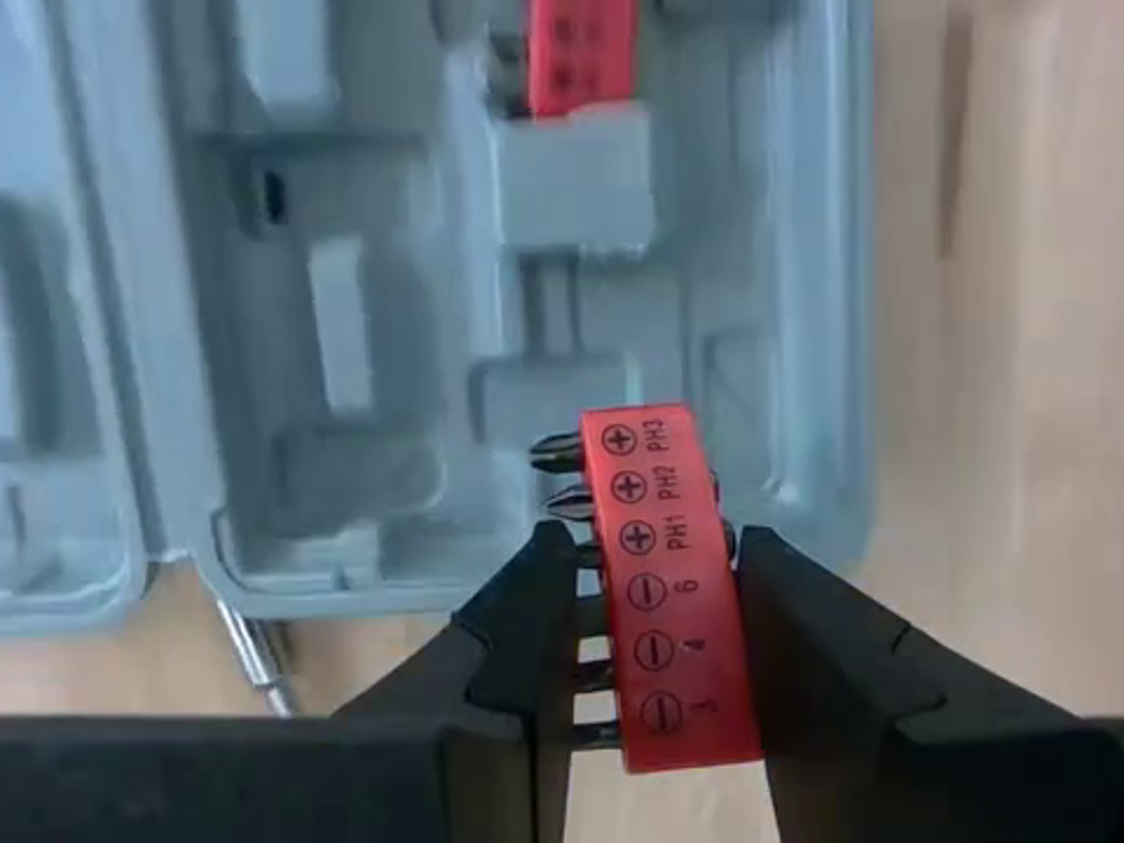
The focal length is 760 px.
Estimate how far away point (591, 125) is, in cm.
13.8
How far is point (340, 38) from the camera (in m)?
0.140
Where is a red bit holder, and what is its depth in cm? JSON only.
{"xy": [659, 528], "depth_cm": 9.9}
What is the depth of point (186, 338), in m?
0.148
